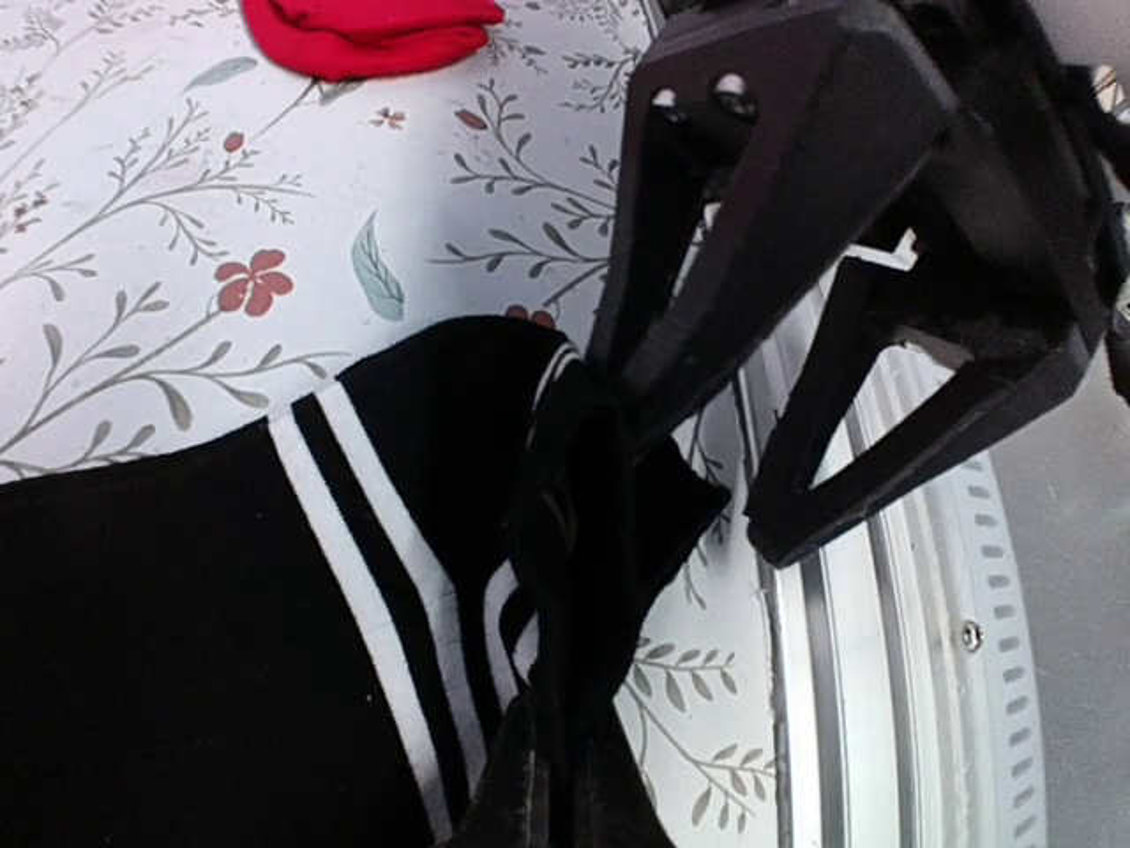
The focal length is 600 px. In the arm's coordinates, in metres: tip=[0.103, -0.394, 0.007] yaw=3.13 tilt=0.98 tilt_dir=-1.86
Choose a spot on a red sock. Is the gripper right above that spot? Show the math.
Red sock: at (323, 39)
Going straight down, the gripper lands at: (546, 719)
Error right in the picture ≈ -0.077 m
Error up in the picture ≈ 0.172 m
Picture right, in the arm's axes = (cos(yaw), sin(yaw)) = (cos(3.13), sin(3.13)) = (-1.000, 0.012)
Picture up, in the arm's axes = (-sin(yaw), cos(yaw)) = (-0.012, -1.000)
Move = error right × picture right + error up × picture up = -0.077 × (-1.000, 0.012) + 0.172 × (-0.012, -1.000) = (0.075, -0.173) m
Goal = tip + move = (0.103, -0.394) + (0.075, -0.173) = (0.178, -0.567) m
Length of the move = √(0.075² + (-0.173)²) = 0.189 m
Lined up (within 0.02 m)? 0.189 ≥ 0.02, so no
